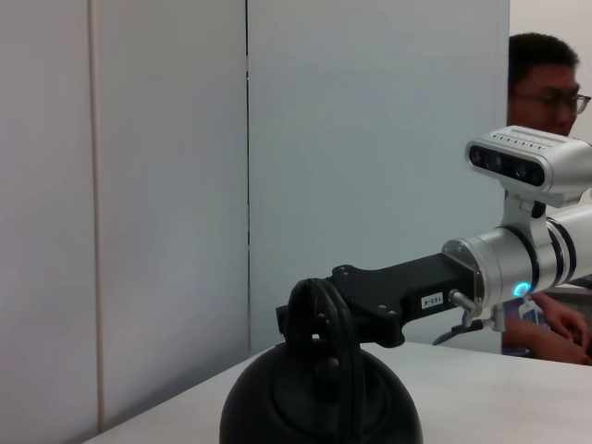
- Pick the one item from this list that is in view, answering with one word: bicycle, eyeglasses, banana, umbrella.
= Eyeglasses
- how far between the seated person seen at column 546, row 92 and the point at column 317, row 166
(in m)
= 0.414
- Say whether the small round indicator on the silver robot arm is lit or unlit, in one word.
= Lit
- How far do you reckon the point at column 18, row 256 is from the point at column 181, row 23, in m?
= 0.368
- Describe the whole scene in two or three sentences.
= A silver and white robot arm with a camera mounted on it and a black attachment at its end reaches in from the right over a white table. Pale panels stand behind the table, and a person with short dark hair is partly visible at the right edge. A black gripper part is in the foreground at the bottom.
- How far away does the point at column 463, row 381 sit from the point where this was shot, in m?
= 0.669
